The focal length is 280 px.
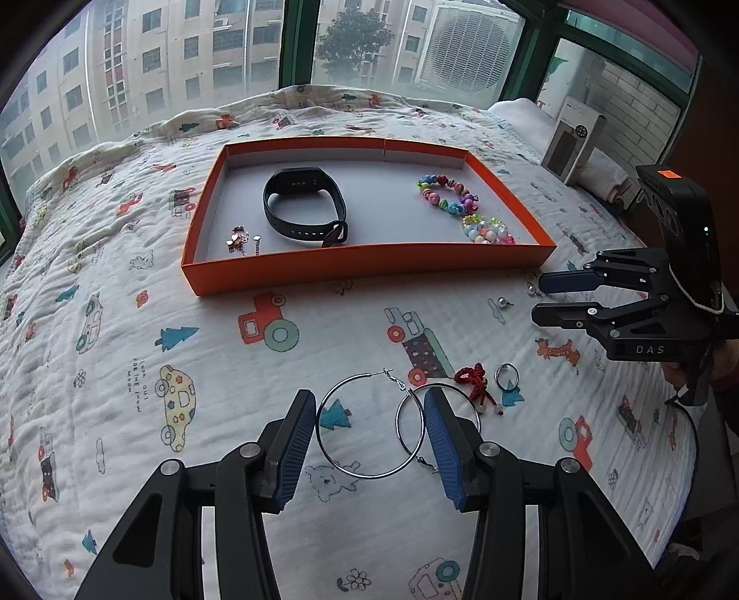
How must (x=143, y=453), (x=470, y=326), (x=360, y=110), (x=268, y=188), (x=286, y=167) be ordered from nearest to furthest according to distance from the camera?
1. (x=143, y=453)
2. (x=470, y=326)
3. (x=268, y=188)
4. (x=286, y=167)
5. (x=360, y=110)

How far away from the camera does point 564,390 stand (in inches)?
6.58

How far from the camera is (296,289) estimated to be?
18.3 centimetres

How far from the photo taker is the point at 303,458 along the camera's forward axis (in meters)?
0.096

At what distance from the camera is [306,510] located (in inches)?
4.40

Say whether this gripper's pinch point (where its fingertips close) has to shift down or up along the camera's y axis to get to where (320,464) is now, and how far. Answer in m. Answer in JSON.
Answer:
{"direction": "down", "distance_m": 0.036}

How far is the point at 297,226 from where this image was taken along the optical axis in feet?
0.629

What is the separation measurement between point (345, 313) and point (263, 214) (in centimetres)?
12.2

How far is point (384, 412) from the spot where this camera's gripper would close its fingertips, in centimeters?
2.3

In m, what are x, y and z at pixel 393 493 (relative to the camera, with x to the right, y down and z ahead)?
(0.012, 0.085, 0.123)

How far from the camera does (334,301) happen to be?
182mm

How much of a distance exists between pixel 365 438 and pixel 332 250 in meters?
0.108

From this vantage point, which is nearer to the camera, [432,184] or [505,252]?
[505,252]

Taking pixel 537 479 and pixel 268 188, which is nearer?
pixel 537 479

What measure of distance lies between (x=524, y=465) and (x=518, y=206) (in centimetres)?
27.2

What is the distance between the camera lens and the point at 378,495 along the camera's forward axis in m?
0.121

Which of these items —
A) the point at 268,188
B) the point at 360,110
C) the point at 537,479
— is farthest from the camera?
the point at 360,110

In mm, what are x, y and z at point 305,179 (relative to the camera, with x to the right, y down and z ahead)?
(-59, -128, 228)

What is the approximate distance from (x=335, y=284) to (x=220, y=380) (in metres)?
0.097

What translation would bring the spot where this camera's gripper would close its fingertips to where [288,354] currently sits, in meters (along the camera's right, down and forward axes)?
(-0.047, -0.016, 0.027)

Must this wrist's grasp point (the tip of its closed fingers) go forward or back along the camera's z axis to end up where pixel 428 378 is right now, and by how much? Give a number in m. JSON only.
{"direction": "forward", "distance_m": 0.031}

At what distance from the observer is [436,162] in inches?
12.55

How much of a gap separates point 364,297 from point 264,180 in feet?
0.574

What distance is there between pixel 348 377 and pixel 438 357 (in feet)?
0.184

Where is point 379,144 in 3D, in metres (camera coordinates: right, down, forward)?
(0.011, -0.208, 0.287)

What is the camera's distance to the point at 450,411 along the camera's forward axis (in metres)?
0.098
